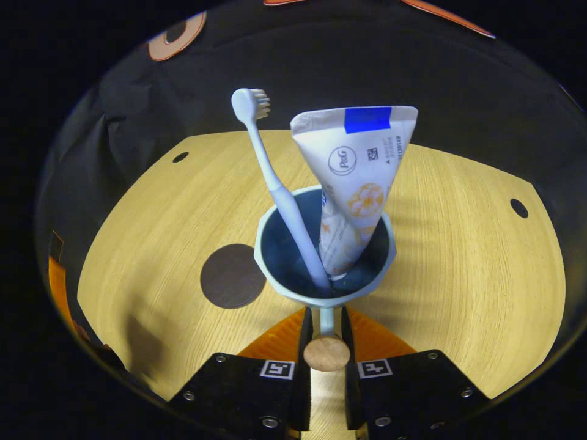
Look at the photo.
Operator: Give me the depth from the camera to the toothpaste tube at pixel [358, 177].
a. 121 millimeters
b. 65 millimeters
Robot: b
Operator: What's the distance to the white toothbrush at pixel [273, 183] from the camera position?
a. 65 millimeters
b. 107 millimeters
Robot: b
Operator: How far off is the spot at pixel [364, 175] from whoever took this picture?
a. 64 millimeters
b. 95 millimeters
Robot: a
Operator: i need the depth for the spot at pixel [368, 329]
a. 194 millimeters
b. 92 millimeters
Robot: b
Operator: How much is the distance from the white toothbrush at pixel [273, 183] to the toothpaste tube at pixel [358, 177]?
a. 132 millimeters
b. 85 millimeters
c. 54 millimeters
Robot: c
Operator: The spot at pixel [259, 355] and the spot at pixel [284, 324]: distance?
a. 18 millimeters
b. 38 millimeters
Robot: b
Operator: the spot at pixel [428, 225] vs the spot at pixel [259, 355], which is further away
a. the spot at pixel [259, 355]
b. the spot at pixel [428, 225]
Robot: b
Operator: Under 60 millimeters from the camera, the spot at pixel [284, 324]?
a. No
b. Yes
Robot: a
